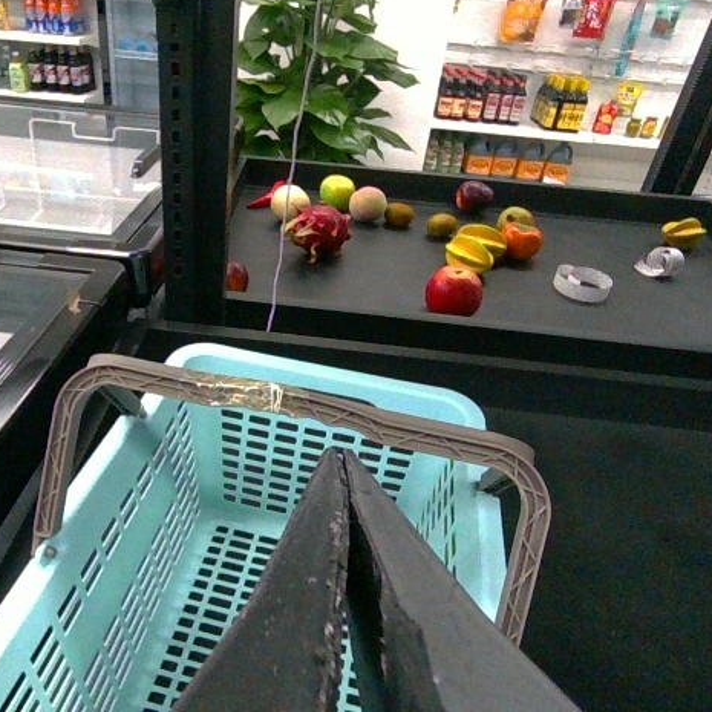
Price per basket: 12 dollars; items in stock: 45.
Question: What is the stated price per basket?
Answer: 12 dollars.

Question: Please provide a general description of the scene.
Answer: A light turquoise plastic basket with a grey-brown handle stands in the foreground, with dark gripper jaws extending over it. Behind it, assorted fruit and two pale rolled strips rest on a raised black surface. Leafy greenery and shelves stocked with bottles and packaged goods are visible in the background.

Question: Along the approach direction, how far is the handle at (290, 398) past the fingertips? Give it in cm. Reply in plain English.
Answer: Roughly 19.6 centimetres.

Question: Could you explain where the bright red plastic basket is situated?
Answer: The basket is light turquoise, not red; it is in the foreground.

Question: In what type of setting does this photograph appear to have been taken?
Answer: A shop or a shop-like display area.

